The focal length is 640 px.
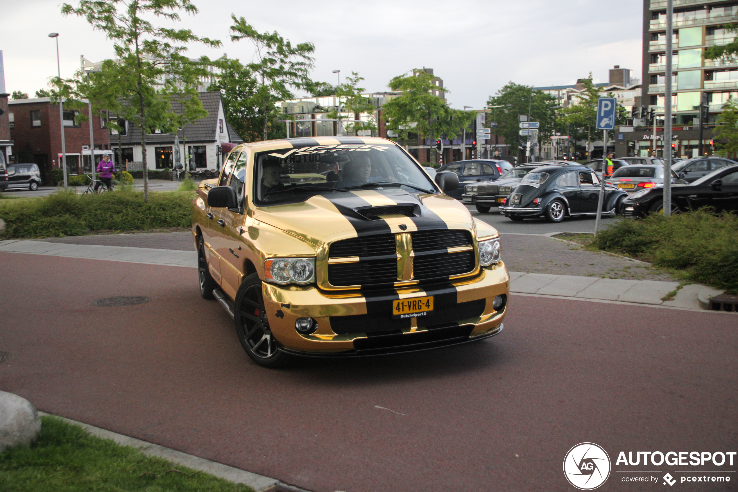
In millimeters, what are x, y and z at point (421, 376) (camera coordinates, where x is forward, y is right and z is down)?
(5152, 424, 1056)

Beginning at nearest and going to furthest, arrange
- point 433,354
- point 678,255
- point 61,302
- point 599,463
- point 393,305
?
1. point 599,463
2. point 393,305
3. point 433,354
4. point 61,302
5. point 678,255

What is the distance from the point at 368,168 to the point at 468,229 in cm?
139

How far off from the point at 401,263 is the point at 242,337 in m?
1.59

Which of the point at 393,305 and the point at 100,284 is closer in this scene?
the point at 393,305

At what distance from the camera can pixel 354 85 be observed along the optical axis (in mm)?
46188

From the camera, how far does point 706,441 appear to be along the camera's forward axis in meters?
3.87

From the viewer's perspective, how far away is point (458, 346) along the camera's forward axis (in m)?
5.91

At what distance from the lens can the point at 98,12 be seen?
17.0 meters

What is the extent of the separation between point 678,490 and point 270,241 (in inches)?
126

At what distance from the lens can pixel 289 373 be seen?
207 inches

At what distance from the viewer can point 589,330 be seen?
655 cm

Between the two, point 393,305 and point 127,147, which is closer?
point 393,305

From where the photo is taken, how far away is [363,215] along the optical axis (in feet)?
16.3

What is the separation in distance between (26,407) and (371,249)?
2.45 metres

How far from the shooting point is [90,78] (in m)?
17.4

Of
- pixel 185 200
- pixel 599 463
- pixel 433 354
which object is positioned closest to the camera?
pixel 599 463

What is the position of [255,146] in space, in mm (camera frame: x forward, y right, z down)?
(6352, -1130, -986)

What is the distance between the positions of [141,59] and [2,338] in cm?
1287

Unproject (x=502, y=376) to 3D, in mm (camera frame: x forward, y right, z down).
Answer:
(5141, 1078, 1054)

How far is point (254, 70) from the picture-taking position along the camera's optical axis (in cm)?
2631

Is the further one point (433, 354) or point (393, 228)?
point (433, 354)

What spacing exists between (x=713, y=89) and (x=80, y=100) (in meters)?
77.0
